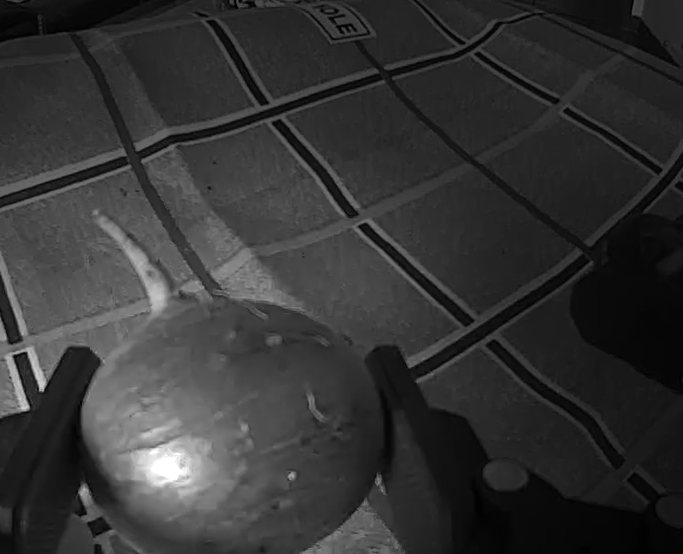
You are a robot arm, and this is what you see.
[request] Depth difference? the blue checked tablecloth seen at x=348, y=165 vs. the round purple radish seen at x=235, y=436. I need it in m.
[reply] approx. 0.207 m
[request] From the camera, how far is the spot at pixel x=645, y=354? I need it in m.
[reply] approx. 0.117 m
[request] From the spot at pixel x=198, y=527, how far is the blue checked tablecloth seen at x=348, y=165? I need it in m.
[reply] approx. 0.228 m
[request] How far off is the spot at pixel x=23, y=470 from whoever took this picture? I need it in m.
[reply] approx. 0.074 m
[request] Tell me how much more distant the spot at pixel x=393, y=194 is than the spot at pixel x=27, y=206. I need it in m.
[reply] approx. 0.045 m
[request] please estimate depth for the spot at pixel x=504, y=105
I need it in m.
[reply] approx. 0.339 m
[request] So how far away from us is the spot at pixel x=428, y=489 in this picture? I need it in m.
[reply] approx. 0.084 m
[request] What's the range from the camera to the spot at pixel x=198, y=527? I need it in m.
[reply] approx. 0.080 m
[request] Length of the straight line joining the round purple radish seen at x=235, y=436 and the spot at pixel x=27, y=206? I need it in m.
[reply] approx. 0.208 m
